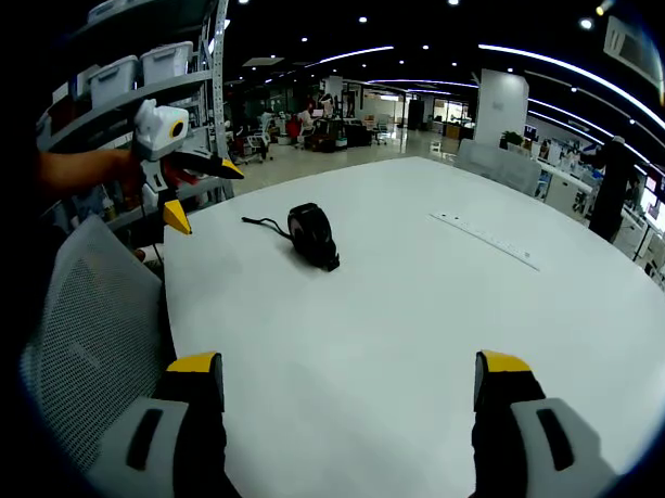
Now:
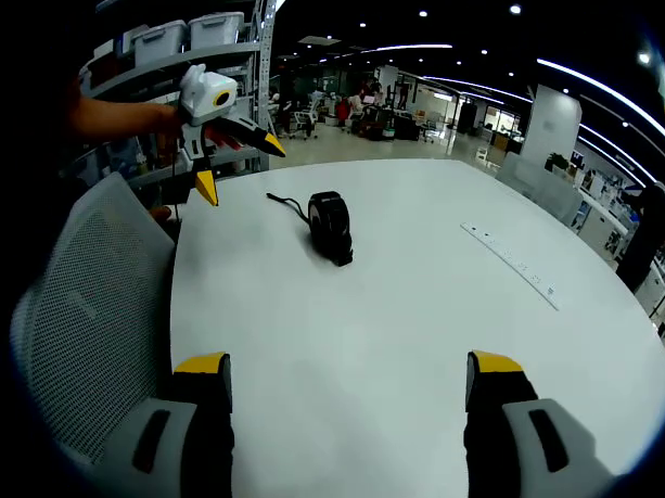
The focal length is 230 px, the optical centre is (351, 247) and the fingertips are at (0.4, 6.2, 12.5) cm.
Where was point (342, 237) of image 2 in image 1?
[326, 244]
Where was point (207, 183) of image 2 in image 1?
[177, 213]
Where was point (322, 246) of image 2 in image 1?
[309, 256]
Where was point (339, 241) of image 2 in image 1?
[323, 248]
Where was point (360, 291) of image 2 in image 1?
[349, 294]
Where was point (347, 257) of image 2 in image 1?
[334, 262]
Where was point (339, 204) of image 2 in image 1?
[318, 213]
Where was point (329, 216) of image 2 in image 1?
[311, 226]
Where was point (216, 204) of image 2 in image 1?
[190, 232]
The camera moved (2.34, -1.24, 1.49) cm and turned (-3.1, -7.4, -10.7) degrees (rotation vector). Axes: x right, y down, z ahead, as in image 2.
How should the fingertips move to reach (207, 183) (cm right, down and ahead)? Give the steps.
Match in image 1: (177, 213)
Lens distortion: too large to triangulate
Depth ≈ 24.2 cm
Right of the camera ≈ -18.3 cm
Down from the camera ≈ -8.1 cm
Offset = (right, down, depth) - fingertips = (-18.3, -8.1, 24.2) - (0.4, 6.2, 12.5) = (-18.7, -14.3, 11.7) cm
If I closed now, would that point be between the fingertips? no
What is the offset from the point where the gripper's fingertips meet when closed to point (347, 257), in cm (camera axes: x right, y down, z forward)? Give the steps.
Match in image 1: (334, 262)
Lens distortion: small
Without the rotation = (334, 262) rotated by (3.1, 7.4, 10.7) degrees = (362, 249)
Parallax in x = 362 - 347 = 15 px
Pixels from centre = 362 - 351 = 11 px
Depth = (focal length × move right - pixels from centre × move ahead) / parallax = (230 × 2.34 - 11 × 1.49) / 15 = (538.2 - 16.39) / 15 = 521.81 / 15 = 34.8 cm
Right of the camera = (x - centre x) × depth / focal length = (347 - 351) × 34.8 / 230 = -0.6 cm
Down from the camera = (y - centre y) × depth / focal length = (257 - 247) × 34.8 / 230 = 1.5 cm
Offset = (right, down, depth) - fingertips = (-0.6, 1.5, 34.8) - (0.4, 6.2, 12.5) = (-1.0, -4.7, 22.3) cm
If I closed now, would that point be between the fingertips? no
